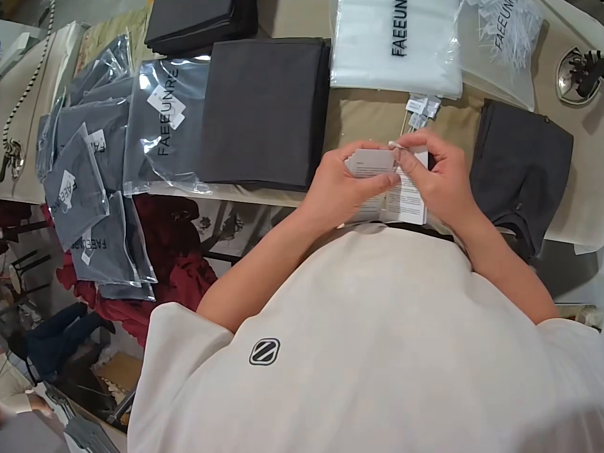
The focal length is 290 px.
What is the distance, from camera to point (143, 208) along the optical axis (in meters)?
0.781

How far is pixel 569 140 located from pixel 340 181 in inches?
22.74

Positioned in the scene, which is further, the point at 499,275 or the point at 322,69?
the point at 322,69

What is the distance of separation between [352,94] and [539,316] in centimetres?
57.7

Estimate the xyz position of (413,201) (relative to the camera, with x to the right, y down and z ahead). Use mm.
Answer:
(142, -32, 353)

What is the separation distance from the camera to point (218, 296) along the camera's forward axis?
395mm

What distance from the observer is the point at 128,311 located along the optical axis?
0.826m

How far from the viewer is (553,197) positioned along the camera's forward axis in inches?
18.86

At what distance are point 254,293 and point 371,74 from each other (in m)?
0.501

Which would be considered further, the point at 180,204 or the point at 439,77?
the point at 180,204

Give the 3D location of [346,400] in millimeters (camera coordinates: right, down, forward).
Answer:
(27, 121, 178)

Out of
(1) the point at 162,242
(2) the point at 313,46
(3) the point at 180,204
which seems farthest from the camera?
(3) the point at 180,204

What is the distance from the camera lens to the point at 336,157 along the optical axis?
1.116ft

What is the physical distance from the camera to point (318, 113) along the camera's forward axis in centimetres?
59.5

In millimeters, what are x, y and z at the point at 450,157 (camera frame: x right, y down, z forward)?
(166, -80, 295)

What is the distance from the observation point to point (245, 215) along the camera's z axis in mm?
1563

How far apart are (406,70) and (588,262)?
3.314 ft

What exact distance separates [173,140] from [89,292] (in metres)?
0.803

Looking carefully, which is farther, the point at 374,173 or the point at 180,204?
the point at 180,204

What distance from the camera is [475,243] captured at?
315 millimetres

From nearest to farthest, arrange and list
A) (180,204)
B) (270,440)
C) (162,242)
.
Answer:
(270,440) → (162,242) → (180,204)

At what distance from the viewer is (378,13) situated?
542 millimetres

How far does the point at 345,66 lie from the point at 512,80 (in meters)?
0.407
